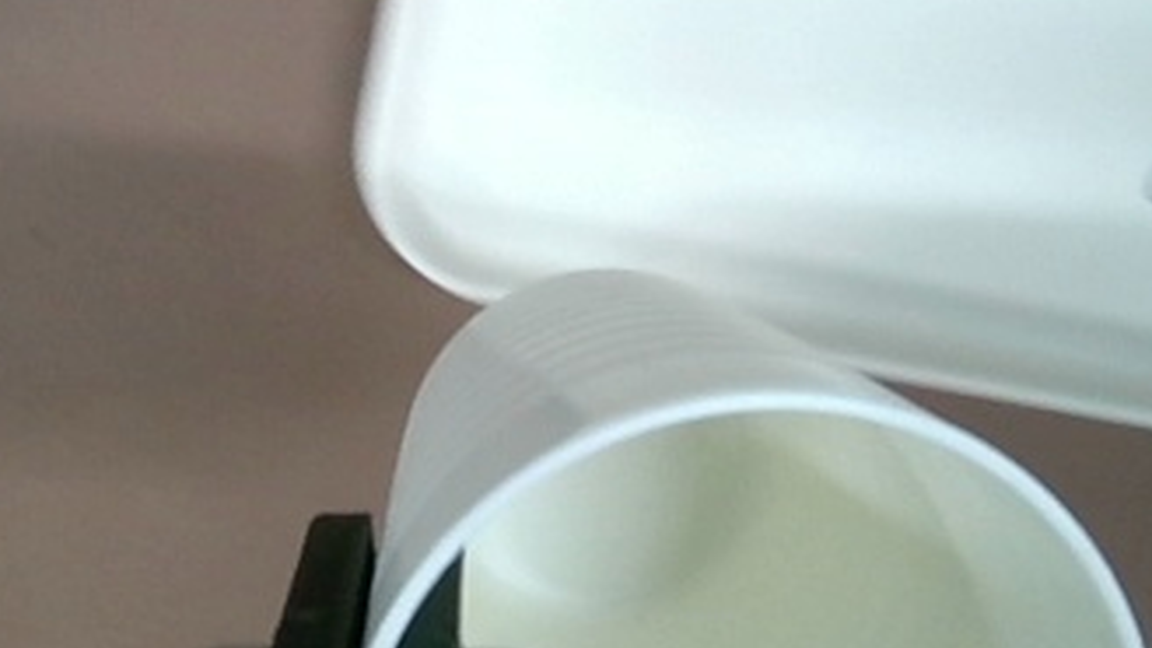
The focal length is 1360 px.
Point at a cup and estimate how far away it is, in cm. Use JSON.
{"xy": [684, 509], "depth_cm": 20.4}
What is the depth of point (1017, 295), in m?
0.314
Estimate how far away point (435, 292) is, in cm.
31.1
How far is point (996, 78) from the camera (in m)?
0.305
